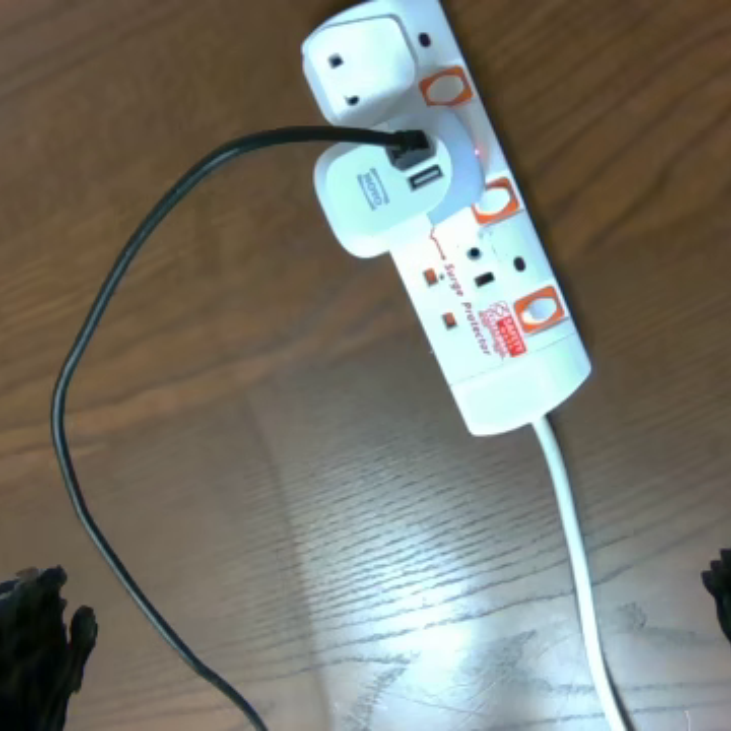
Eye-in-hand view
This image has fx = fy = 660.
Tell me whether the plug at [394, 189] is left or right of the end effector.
right
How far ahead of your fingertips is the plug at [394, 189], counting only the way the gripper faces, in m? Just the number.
0.21
